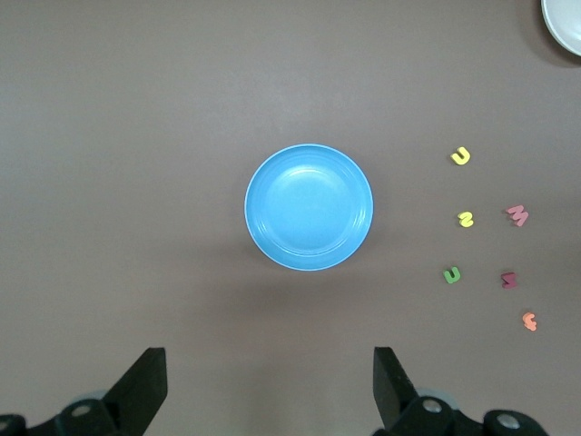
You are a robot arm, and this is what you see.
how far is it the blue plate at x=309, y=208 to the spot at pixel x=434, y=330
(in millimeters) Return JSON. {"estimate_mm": 304}
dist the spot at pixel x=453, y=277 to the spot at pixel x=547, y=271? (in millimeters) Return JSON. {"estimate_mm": 162}
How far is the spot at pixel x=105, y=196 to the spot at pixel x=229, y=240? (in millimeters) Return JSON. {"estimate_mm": 209}
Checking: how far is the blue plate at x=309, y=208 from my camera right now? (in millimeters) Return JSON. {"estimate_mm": 562}
